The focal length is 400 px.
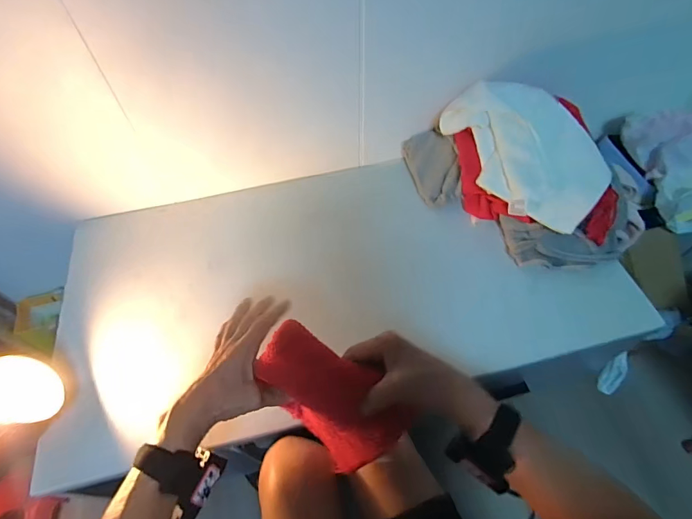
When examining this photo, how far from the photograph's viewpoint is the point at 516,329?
0.653m

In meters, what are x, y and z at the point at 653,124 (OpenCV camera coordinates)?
(0.632, -0.278, 0.812)

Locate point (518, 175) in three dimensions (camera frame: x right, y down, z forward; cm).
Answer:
(29.9, -14.5, 68.5)

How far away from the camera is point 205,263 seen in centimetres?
72.3

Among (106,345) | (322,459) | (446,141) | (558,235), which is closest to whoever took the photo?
(322,459)

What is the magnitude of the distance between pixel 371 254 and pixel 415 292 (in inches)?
4.56

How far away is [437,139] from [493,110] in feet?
0.411

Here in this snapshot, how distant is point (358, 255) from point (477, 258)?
21.9cm

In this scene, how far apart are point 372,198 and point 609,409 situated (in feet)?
2.546

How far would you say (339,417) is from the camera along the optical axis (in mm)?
438

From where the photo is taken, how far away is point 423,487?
0.529 meters

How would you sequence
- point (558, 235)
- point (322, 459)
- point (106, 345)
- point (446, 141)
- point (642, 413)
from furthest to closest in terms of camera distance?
1. point (642, 413)
2. point (446, 141)
3. point (558, 235)
4. point (106, 345)
5. point (322, 459)

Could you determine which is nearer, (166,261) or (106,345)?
(106,345)

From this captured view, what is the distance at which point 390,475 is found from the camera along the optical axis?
0.509 m

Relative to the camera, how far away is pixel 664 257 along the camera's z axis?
0.862 meters

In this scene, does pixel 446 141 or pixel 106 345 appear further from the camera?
pixel 446 141

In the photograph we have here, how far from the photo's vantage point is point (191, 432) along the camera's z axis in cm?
38.7

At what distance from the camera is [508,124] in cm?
69.2

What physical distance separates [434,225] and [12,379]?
0.695 m

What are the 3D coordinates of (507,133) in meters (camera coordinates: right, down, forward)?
(0.284, -0.221, 0.693)

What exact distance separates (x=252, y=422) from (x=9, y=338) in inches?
25.57

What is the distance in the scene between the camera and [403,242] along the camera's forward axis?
76.0 centimetres

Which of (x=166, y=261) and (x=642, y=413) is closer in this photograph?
(x=166, y=261)
